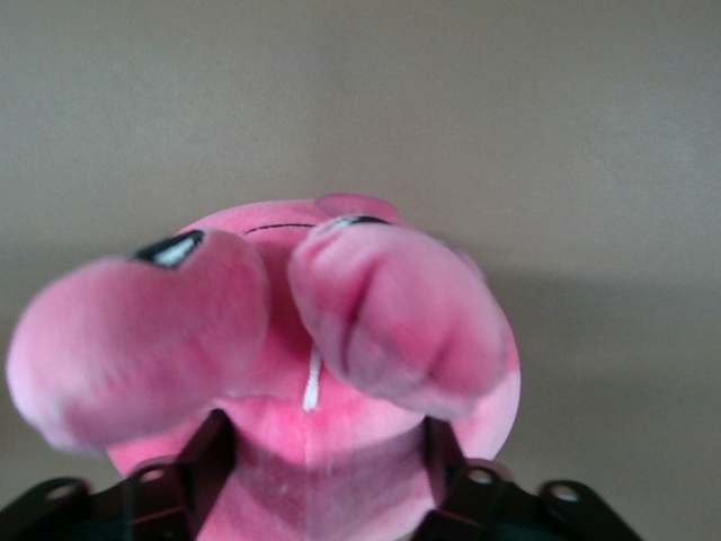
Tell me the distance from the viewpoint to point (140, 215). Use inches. 9.9 in
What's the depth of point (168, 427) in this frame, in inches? 4.7 in
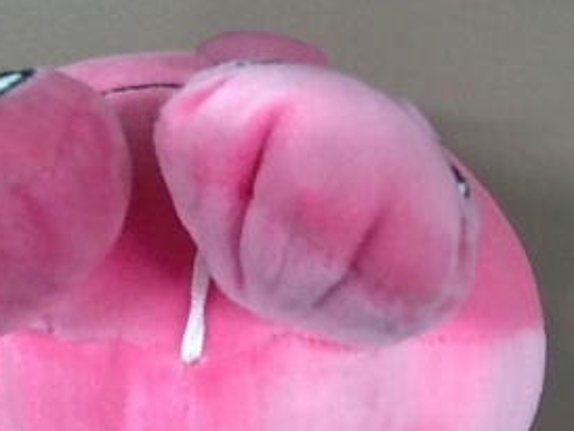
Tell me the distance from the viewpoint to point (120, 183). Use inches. 5.1 in
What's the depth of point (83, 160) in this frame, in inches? 4.9 in
